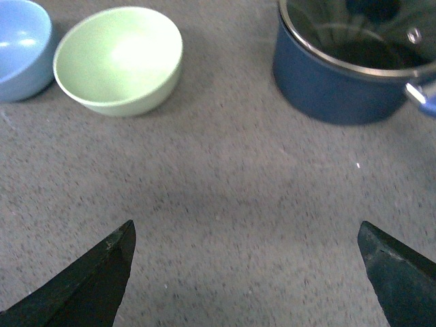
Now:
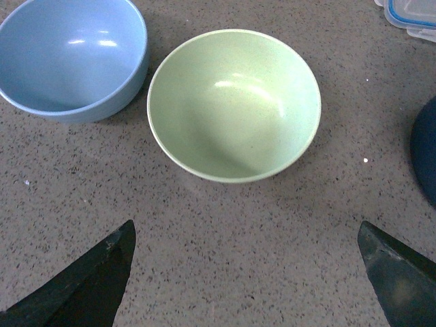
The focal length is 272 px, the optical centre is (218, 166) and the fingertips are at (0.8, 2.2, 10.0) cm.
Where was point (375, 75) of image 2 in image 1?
[244, 31]
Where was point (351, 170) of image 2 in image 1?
[232, 97]
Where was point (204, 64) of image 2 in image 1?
[99, 39]
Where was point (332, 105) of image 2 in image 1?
[213, 56]
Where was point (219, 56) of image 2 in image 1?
[109, 32]
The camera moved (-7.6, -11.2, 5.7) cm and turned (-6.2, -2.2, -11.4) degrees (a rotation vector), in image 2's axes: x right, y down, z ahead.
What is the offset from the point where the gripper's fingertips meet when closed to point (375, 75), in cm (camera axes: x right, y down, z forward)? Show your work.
Match in image 1: (244, 31)
Lens distortion: small
With the camera's turn undone = (244, 31) rotated by (6.2, 2.2, 11.4) degrees = (288, 1)
Disparity in x = 288 − 375 = -87 px
Pixels from centre = 288 − 218 = 70 px
Depth = (focal length × move right − pixels from centre × move ahead) / disparity = (272 × (-7.6) − 70 × 5.7) / (-87) = (-2067.2 − 399) / (-87) = -2466.2 / (-87) = 28.3 cm
Right of the camera ≈ 16.5 cm
Down from the camera ≈ -9.6 cm
From the fingertips = (right, down, depth) − fingertips = (16.5, -9.6, 28.3) − (0.8, 2.2, 10.0) = (15.7, -11.8, 18.3) cm
If I closed now, would that point be between the fingertips? no
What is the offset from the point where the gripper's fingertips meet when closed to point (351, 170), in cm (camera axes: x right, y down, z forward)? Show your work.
Match in image 1: (232, 97)
Lens distortion: small
With the camera's turn undone = (232, 97) rotated by (6.2, 2.2, 11.4) degrees = (260, 70)
Disparity in y = 70 − 170 = -100 px
Pixels from centre = 70 − 166 = -96 px
Depth = (focal length × move down − pixels from centre × move ahead) / disparity = (272 × (-11.2) − (-96) × 5.7) / (-100) = (-3046.4 − (-547.2)) / (-100) = -2499.2 / (-100) = 25.0 cm
Right of the camera ≈ 12.4 cm
Down from the camera ≈ 0.4 cm
From the fingertips = (right, down, depth) − fingertips = (12.4, 0.4, 25.0) − (0.8, 2.2, 10.0) = (11.6, -1.8, 15.0) cm
If I closed now, would that point be between the fingertips? no
